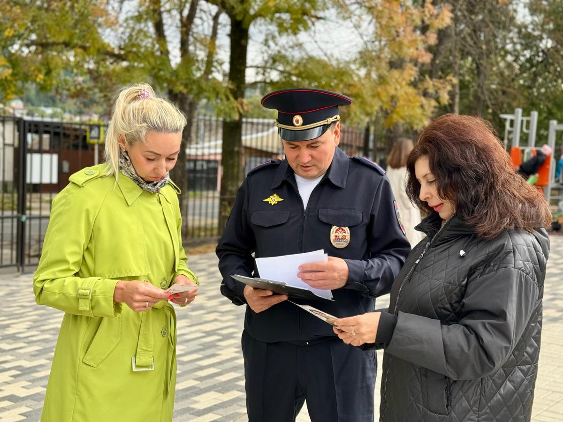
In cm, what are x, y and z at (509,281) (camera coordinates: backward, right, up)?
(-192, 68, -21)

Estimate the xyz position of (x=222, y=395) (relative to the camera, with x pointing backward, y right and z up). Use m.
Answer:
(-4.71, -0.43, -1.34)

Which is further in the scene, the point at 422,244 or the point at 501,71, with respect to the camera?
the point at 501,71

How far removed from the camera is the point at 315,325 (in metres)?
2.66

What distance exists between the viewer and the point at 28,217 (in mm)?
9297

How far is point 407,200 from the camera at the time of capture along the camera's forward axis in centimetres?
930

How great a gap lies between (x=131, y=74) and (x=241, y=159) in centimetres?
323

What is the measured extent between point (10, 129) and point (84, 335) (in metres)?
8.07

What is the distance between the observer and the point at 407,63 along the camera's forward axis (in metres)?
11.7

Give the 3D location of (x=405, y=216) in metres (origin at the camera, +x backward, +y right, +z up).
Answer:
(-9.42, 1.79, -0.09)

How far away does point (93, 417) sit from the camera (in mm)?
2303

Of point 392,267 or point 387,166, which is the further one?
point 387,166

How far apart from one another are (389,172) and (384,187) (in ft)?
21.1

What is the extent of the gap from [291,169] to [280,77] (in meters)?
8.88

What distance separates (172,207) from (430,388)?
1220 millimetres

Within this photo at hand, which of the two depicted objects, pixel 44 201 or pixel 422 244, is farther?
pixel 44 201

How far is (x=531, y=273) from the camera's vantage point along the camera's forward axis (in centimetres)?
197

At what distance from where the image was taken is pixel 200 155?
1318cm

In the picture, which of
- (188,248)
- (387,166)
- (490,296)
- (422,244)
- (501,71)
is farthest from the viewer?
(501,71)

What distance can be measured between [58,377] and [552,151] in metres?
15.4

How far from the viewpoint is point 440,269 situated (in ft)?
6.91

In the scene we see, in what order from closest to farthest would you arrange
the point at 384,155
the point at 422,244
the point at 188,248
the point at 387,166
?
the point at 422,244 < the point at 387,166 < the point at 188,248 < the point at 384,155

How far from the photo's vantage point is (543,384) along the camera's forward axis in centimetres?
511
